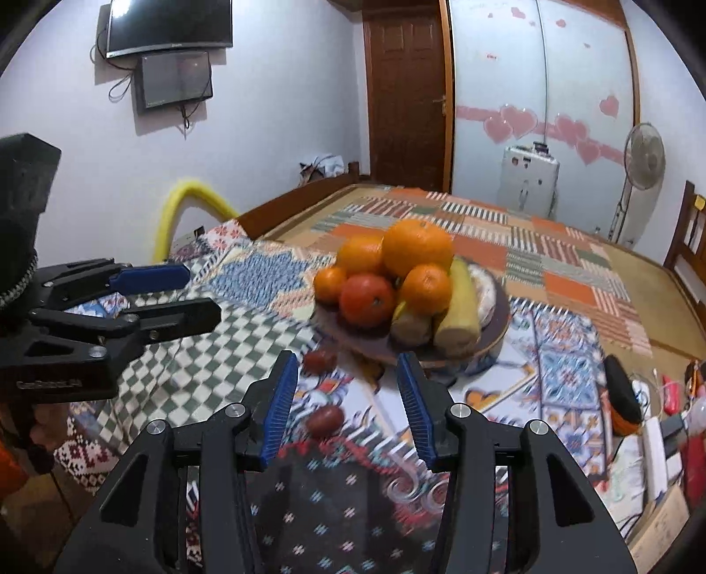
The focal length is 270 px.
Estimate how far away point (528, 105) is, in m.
1.228
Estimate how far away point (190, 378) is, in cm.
21.0
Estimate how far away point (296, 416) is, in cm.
18.2
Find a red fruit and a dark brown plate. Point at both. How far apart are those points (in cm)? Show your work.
Red fruit: at (369, 301), depth ≈ 21.7 cm
Dark brown plate: at (376, 345), depth ≈ 22.1 cm
Difference across the image ≈ 3.7 cm
Depth difference = 22.1 - 21.7 = 0.4 cm
Total distance = sqrt(difference across the image^2 + depth difference^2) = sqrt(3.7^2 + 0.4^2) = 3.7 cm
